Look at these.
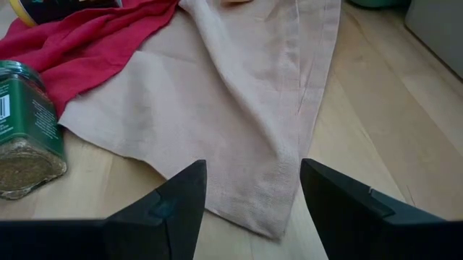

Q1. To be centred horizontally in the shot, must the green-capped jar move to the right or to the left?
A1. right

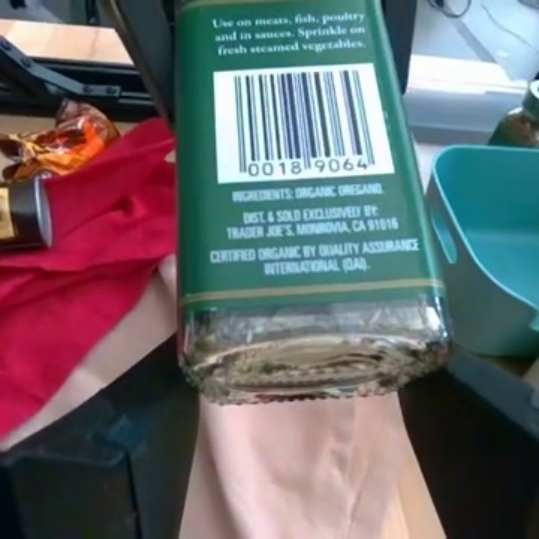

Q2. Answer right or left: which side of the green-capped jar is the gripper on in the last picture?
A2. left

